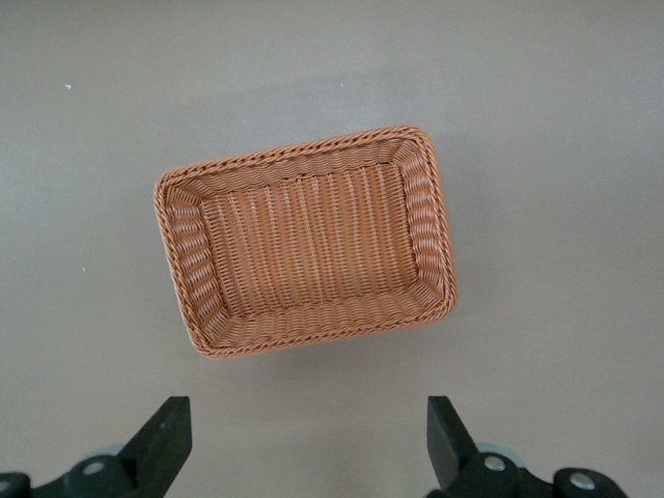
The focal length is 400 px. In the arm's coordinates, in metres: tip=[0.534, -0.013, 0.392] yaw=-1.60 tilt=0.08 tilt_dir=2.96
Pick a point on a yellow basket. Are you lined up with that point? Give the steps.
Yellow basket: at (309, 243)
Going straight down, the gripper lands at: (331, 251)
Gap right in the picture ≈ -0.028 m
Gap up in the picture ≈ 0.012 m
Picture right, in the arm's axes = (cos(yaw), sin(yaw)) = (cos(-1.60), sin(-1.60)) = (-0.029, -1.000)
Picture up, in the arm's axes = (-sin(yaw), cos(yaw)) = (1.000, -0.029)
Move = gap right · picture right + gap up · picture up = -0.028 · (-0.029, -1.000) + 0.012 · (1.000, -0.029) = (0.013, 0.028) m
Target = tip + move = (0.534, -0.013) + (0.013, 0.028) = (0.547, 0.015) m
Length of the move = √(0.013² + 0.028²) = 0.031 m
Lined up (within 0.02 m)? 0.031 ≥ 0.02, so no
